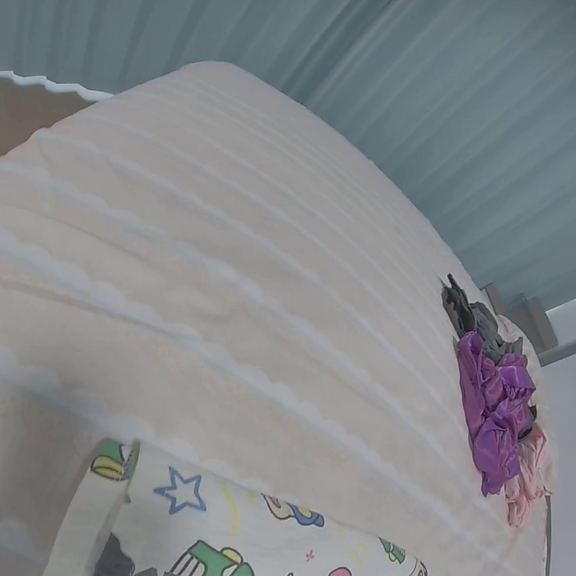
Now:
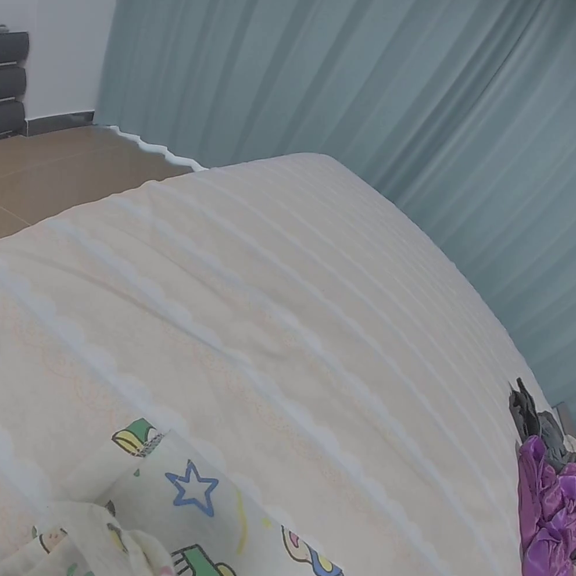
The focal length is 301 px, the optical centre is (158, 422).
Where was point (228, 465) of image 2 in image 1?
[200, 454]
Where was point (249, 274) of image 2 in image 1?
[173, 225]
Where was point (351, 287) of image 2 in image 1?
[279, 214]
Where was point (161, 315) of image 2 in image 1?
[91, 306]
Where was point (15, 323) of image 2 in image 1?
out of view
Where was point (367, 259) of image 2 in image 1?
[289, 177]
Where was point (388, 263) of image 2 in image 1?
[310, 176]
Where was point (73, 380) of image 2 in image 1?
[21, 416]
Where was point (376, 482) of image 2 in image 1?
[334, 422]
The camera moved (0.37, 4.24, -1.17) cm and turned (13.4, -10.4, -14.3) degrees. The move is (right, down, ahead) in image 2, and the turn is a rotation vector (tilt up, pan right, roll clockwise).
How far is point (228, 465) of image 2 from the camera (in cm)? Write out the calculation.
Same point in image 1: (200, 454)
Lens distortion: small
With the camera's turn undone = (200, 454) rotated by (-13.4, 10.4, 14.3) degrees = (242, 549)
Disparity in y = 549 - 465 = 84 px
Pixels from centre = 549 - 422 = 127 px
Depth = (focal length * move down - pixels from centre * move ahead) / disparity = (301 * 4.24 - 127 * (-1.17)) / 84 = (1276.24 - (-148.59)) / 84 = 1424.83 / 84 = 17.0 cm
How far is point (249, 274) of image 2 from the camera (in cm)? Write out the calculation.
Same point in image 1: (173, 225)
Lens distortion: too large to triangulate
Depth: about 25.5 cm
